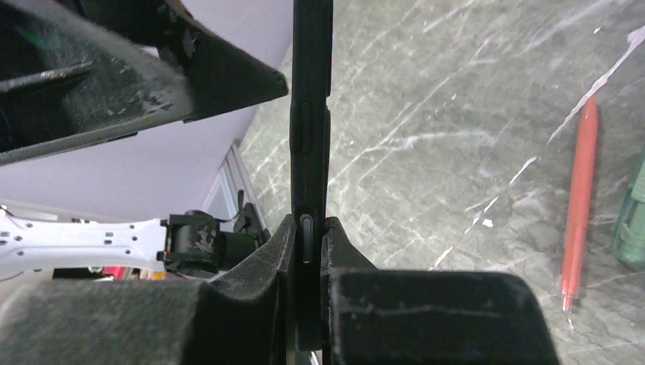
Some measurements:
Give the depth of pixel (x=282, y=278) relative to the camera. In centimetres, please.
=> 8.3
How much further from the camera does pixel (x=206, y=198) appear to be than pixel (x=327, y=119) (centimetres)?
=> 68.4
the depth at pixel (x=157, y=249) (centimetres)?
=> 43.3
So how far away from us is pixel (x=306, y=62) in this picture (centimetres)?
=> 11.2
